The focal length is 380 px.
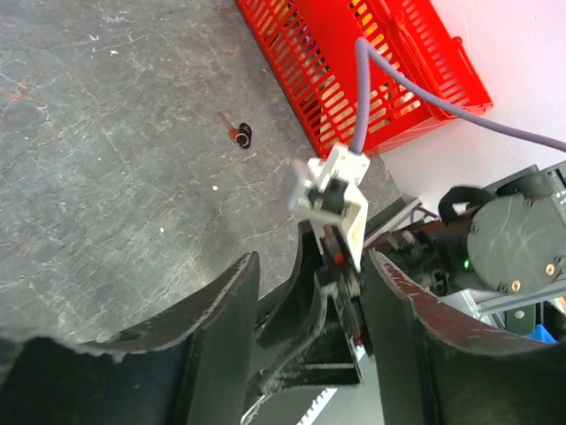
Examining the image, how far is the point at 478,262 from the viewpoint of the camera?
0.750 ft

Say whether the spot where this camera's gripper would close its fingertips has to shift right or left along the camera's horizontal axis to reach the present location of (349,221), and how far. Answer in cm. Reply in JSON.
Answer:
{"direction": "right", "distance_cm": 3.1}

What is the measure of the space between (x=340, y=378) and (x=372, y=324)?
0.589ft

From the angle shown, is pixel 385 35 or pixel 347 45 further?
pixel 347 45

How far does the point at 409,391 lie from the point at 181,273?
369 millimetres

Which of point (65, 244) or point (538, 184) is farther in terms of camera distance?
point (65, 244)

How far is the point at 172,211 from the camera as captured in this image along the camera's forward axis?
1.464ft

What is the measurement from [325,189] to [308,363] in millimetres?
135

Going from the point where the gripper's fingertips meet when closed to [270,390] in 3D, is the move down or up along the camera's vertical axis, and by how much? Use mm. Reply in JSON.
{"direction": "down", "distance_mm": 118}

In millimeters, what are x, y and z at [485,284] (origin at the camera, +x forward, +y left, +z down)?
(228, -127, 45)

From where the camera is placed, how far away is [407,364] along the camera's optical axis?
0.268 ft

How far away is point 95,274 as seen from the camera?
368 millimetres

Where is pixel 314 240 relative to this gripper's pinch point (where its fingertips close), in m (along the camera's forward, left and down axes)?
(0.152, -0.013, 0.003)

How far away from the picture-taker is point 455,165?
2.586 ft

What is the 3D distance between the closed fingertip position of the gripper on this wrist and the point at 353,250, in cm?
10.6

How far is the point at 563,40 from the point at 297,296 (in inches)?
26.93

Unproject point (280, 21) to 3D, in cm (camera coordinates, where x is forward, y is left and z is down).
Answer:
(64.1, 0.3, -32.0)

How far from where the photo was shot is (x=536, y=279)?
0.755ft

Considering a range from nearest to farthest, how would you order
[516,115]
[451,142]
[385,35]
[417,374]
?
[417,374] < [385,35] < [516,115] < [451,142]

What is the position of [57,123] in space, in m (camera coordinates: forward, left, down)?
(0.404, 0.225, -0.090)

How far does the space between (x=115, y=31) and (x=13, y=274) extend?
1.070ft

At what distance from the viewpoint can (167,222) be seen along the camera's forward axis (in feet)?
1.431

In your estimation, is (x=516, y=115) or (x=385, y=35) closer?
(x=385, y=35)

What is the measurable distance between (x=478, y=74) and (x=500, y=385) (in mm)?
826

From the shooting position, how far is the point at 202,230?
0.460 m

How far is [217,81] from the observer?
0.587 meters

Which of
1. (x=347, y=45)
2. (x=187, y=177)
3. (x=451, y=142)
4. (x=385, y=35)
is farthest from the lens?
(x=451, y=142)
